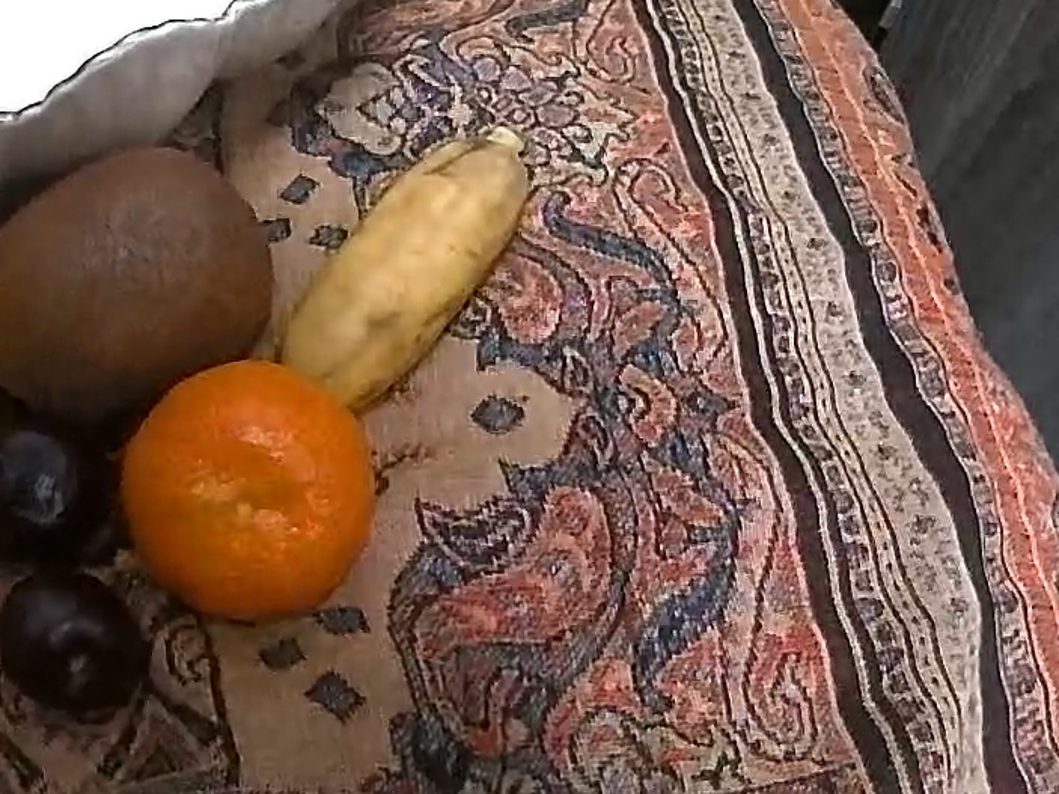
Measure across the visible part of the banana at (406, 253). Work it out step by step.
Real size ≈ 2.9 cm
Opposite edges: (362, 218), (465, 300)
Apparent size = sqrt((465 - 362)^2 + (300 - 218)^2) = 132 px
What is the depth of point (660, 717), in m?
0.175
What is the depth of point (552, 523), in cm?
18.9
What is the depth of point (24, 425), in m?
0.173
